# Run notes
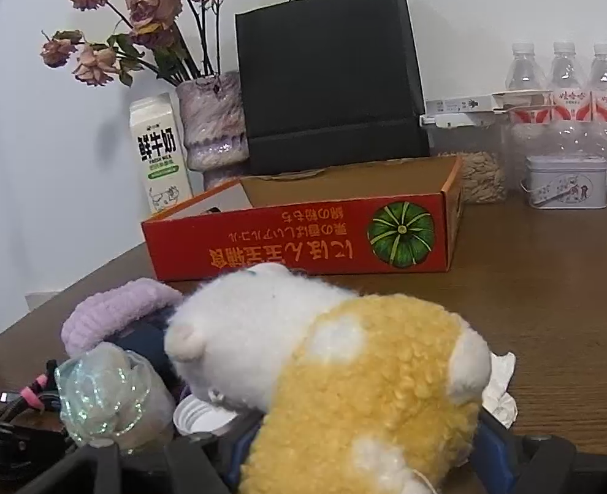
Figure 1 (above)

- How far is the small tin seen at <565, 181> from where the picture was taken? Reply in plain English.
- Close to 49.7cm.
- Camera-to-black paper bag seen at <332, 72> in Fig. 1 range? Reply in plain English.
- Approximately 59.8cm.
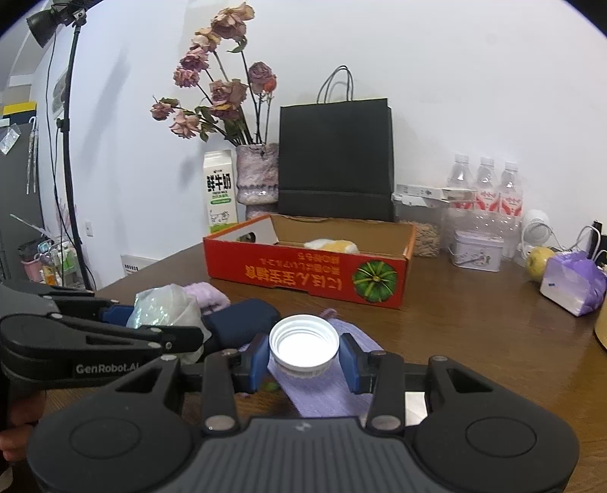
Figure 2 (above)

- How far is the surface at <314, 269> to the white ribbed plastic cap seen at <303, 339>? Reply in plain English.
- Close to 23.9cm.
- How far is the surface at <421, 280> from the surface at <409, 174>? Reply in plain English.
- Close to 29.7cm.
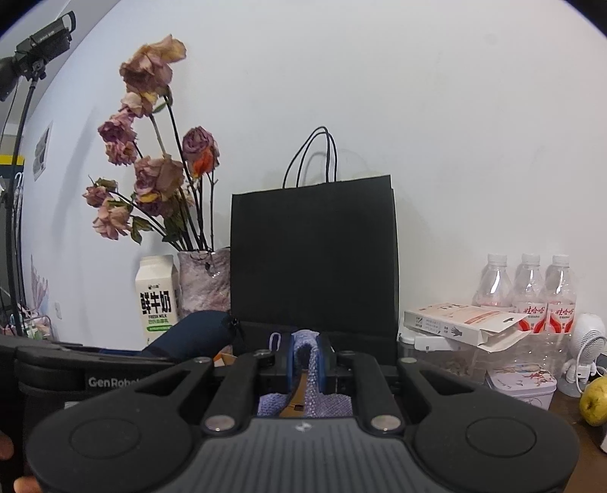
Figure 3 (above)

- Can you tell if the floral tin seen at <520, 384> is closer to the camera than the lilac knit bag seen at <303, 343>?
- no
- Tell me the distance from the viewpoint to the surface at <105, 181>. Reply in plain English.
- Depth: 46.8cm.
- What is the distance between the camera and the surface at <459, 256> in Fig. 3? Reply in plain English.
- 40.1cm.
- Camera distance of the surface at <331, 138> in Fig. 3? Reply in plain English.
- Estimated at 41.8cm.
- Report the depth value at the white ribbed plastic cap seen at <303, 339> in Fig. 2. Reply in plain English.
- Close to 15.0cm.
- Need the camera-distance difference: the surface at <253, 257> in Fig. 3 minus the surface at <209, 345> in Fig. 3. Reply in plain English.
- The surface at <253, 257> in Fig. 3 sits 21.1cm further back.
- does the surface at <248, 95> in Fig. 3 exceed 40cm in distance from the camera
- yes
